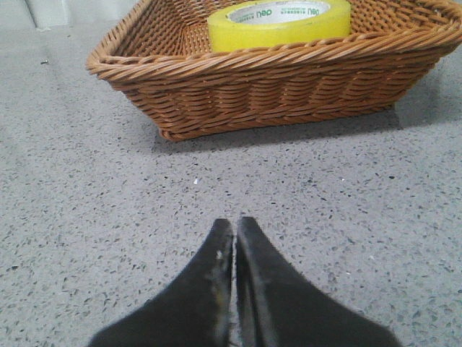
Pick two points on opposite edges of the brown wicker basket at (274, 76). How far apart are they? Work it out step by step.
Actual span ~ 20.6 cm
Edge pixels: (89, 70), (429, 70)
Apparent span = 429 - 89 = 340 px
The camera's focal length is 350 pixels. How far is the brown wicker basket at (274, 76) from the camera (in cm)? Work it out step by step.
Depth = focal length * actual span / apparent span = 350 * 20.6 / 340 = 21.2 cm
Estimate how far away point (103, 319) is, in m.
0.152
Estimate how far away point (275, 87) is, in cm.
22.0
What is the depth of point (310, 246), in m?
0.170
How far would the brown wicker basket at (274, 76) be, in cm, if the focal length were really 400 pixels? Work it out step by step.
Depth = focal length * actual span / apparent span = 400 * 20.6 / 340 = 24.2 cm
